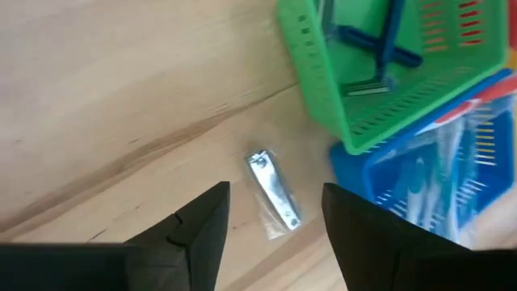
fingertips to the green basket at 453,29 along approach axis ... 5 in
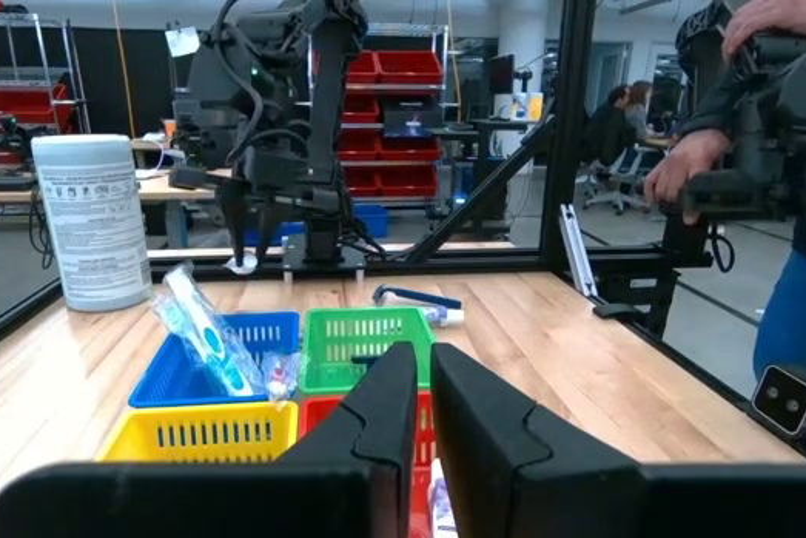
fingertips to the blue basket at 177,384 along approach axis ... 10 in
